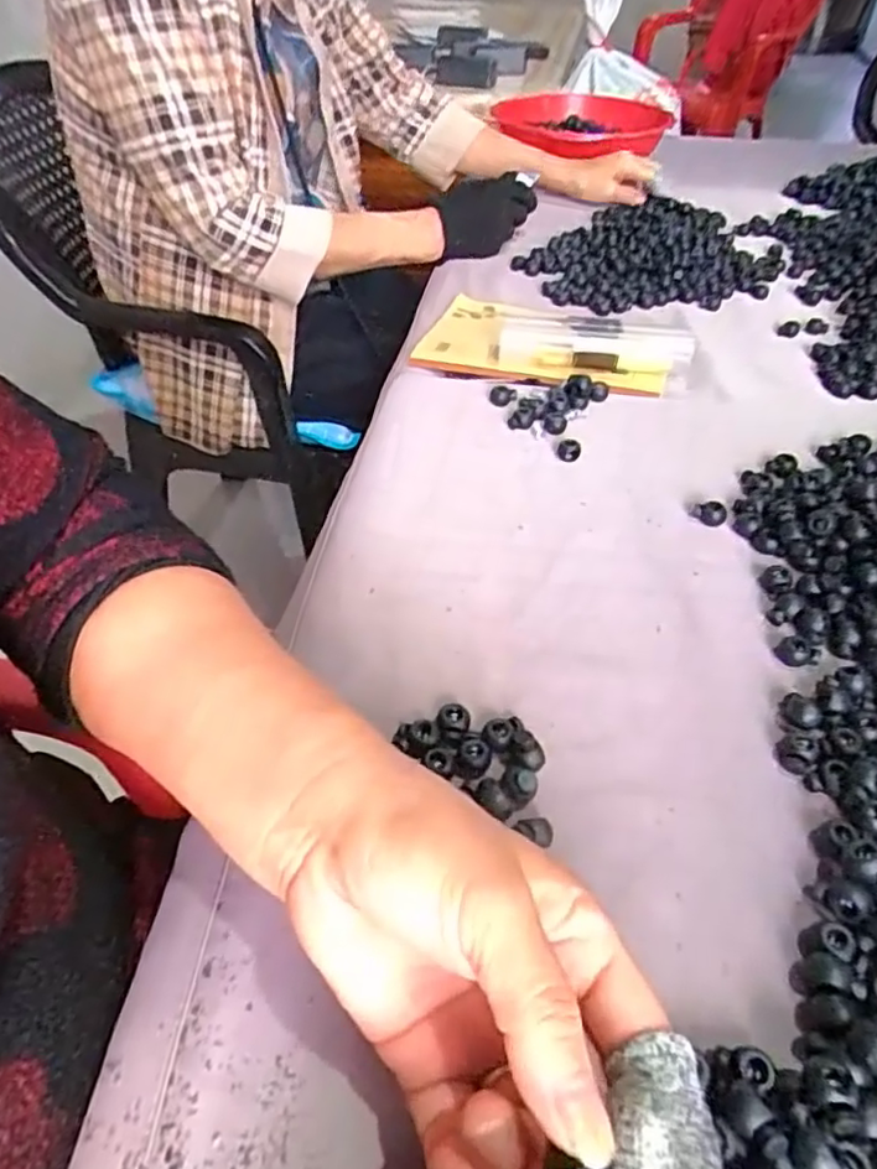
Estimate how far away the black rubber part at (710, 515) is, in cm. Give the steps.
Opposite edges: (689, 514), (728, 514)
True size ≈ 2.4 cm
Size in the image = 728 − 689 = 39 px
Focal length ≈ 720 px
Depth = focal length × true size / size in the image = 720 × 2.4 / 39 = 44.3 cm
